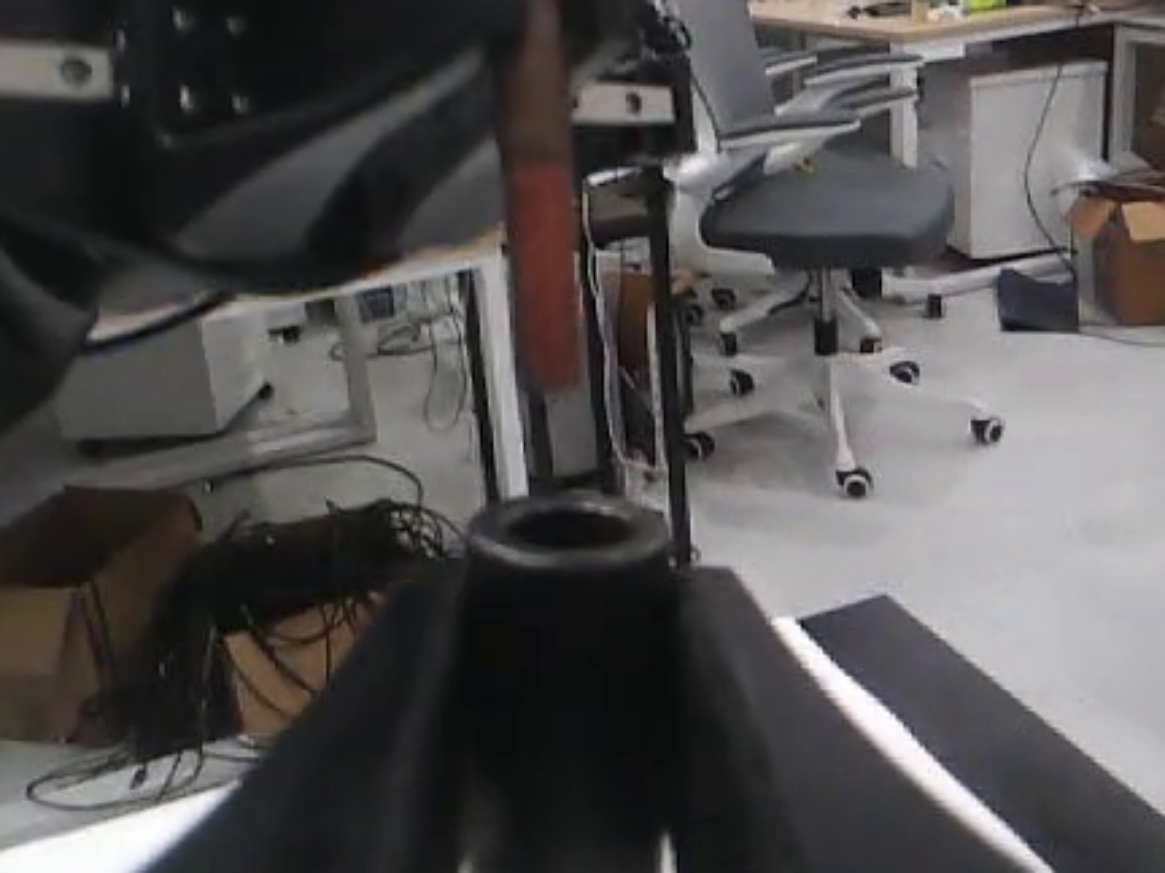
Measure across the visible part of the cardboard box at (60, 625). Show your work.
Real size ≈ 43.2 cm
Endpoints: (52, 739), (70, 489)
Size in the image = sqrt((70 - 52)^2 + (739 - 489)^2) = 251 px
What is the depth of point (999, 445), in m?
2.770
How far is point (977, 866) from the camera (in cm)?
7.3
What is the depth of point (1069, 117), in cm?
364.3
